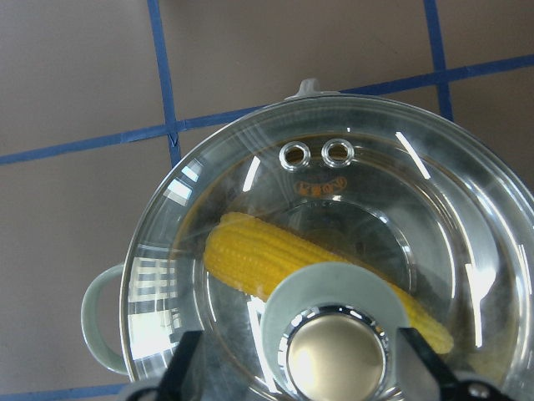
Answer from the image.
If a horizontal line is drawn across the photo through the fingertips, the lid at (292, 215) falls above it.
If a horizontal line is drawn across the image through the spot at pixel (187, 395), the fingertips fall above it.
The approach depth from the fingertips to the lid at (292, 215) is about 5 inches.
